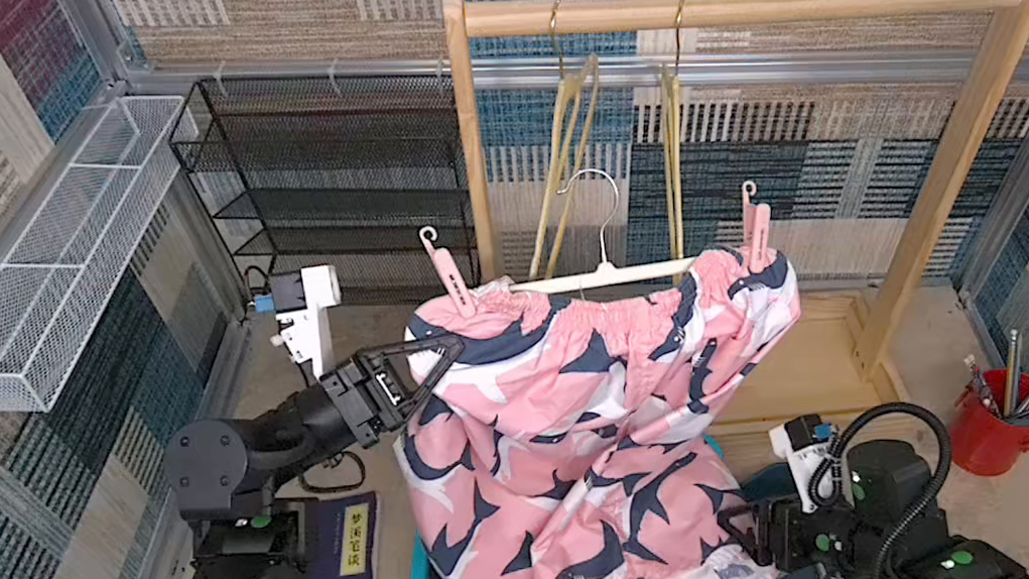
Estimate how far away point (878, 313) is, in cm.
100.2
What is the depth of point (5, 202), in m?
0.770
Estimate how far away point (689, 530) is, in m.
0.825
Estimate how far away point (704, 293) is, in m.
0.652
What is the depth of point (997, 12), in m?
0.685
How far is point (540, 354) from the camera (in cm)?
62.6
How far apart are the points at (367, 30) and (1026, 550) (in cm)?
102.8
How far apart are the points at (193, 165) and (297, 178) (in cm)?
20.2
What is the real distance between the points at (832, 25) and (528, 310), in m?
0.608
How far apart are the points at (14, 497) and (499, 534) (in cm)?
49.3
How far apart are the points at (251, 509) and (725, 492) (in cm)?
50.0
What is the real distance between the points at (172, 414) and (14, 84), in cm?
46.3
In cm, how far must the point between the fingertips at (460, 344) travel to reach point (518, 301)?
5.9
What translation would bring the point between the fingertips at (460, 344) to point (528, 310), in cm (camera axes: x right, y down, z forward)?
5.6, -2.8, -0.1
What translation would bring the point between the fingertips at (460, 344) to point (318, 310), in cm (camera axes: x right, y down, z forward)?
-10.3, -2.5, -3.5
